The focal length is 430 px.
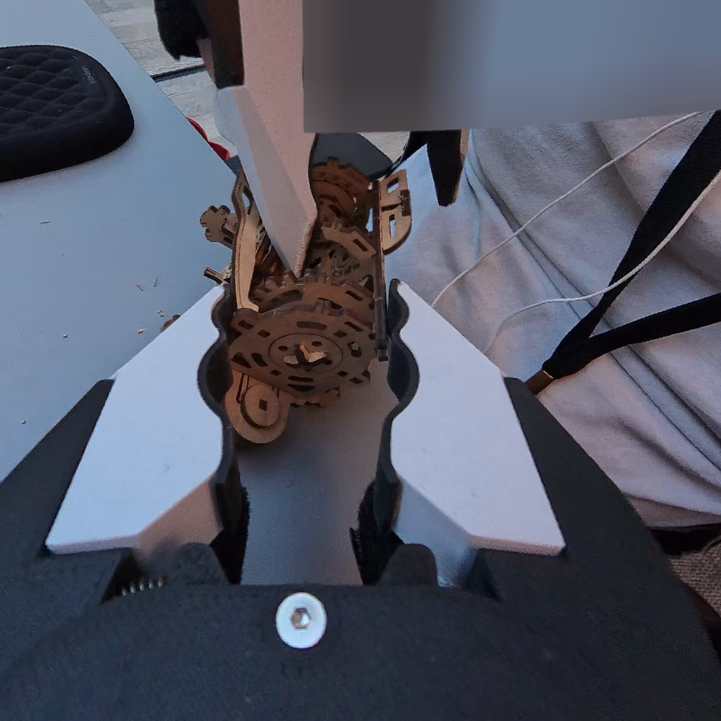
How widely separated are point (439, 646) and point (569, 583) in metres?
0.022

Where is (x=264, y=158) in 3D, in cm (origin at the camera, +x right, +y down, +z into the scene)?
(-2.9, -6.1, 11.9)

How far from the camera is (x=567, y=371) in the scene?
0.229 metres

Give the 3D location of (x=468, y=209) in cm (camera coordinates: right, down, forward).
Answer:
(6.5, -9.7, 26.7)

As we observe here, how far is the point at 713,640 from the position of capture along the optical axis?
0.370 meters

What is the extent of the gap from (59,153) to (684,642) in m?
0.310

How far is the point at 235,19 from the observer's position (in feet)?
0.316

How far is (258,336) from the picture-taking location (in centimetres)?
12.7

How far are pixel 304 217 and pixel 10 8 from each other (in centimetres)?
41.9

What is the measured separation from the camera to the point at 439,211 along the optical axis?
0.276 metres

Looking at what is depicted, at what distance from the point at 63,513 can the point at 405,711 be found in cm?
5.4

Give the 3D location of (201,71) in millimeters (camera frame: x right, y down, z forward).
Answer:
(-673, -1225, 1619)

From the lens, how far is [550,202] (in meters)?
0.233

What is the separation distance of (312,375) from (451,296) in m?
0.143

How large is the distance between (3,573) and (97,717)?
1.05 inches

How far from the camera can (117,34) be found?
1.668 m

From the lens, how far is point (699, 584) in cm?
97.4

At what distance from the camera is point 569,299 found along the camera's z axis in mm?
228
